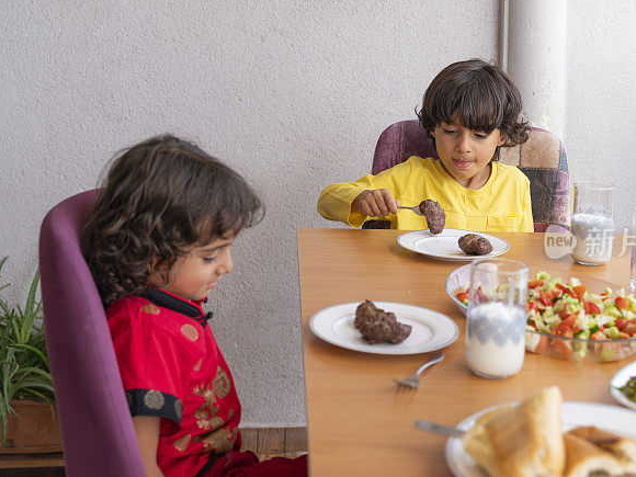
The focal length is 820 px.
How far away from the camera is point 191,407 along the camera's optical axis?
1368mm

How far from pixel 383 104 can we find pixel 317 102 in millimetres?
219

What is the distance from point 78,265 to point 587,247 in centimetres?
107

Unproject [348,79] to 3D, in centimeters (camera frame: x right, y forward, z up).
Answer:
(10, 271, 52)

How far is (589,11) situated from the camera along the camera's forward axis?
9.07ft

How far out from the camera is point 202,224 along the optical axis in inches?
51.6

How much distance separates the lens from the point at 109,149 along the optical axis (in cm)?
271

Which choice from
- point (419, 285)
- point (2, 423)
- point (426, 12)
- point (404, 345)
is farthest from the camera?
point (426, 12)

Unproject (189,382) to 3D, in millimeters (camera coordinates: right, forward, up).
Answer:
(-211, 1356, -235)

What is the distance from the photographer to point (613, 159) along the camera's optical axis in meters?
2.87

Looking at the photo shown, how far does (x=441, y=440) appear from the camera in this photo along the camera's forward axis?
0.96m

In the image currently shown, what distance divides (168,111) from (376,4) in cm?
76

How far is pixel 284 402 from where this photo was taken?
292cm

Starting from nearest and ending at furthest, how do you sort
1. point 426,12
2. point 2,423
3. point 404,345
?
point 404,345, point 2,423, point 426,12

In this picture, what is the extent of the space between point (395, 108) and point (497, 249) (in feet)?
3.46

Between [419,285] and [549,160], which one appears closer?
[419,285]

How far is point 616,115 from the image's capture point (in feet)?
9.30

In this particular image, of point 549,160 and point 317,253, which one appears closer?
point 317,253

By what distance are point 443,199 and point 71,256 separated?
1.40m

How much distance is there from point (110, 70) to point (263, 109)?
1.64 feet

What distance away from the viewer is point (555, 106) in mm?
2704

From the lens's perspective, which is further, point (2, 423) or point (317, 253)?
point (2, 423)

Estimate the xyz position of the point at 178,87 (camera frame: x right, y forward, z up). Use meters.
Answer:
(-0.45, 2.68, 0.49)
